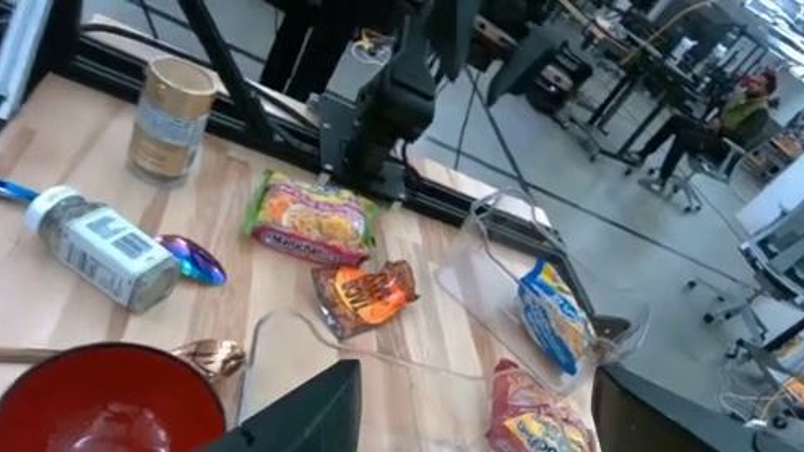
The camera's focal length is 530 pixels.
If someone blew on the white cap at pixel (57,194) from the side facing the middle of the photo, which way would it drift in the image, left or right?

Left.

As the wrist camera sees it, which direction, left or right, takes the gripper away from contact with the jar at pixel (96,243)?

Right.

